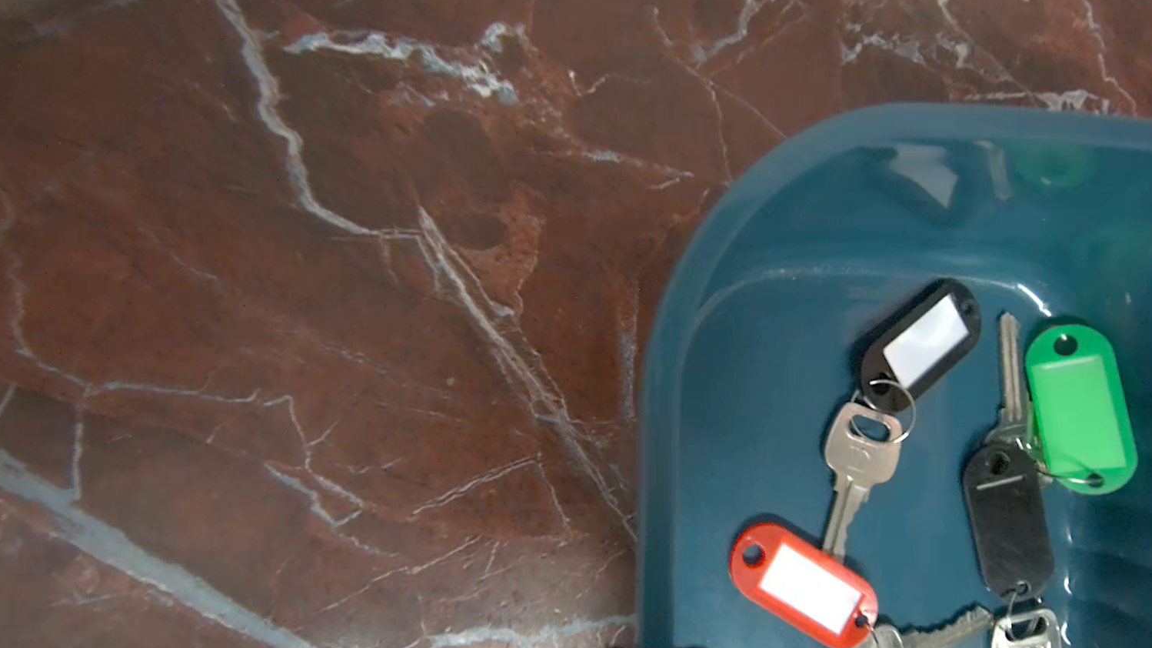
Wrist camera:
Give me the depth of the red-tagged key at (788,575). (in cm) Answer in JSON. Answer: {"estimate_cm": 15.2}
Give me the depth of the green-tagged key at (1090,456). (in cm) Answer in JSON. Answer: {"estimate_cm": 15.3}
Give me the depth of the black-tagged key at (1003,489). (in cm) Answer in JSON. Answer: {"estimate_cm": 15.9}
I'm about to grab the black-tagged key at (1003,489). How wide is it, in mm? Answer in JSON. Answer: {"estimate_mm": 23}
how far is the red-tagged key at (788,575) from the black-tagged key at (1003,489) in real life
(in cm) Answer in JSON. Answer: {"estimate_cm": 7.1}
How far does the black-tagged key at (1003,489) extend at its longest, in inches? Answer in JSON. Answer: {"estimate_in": 2.0}
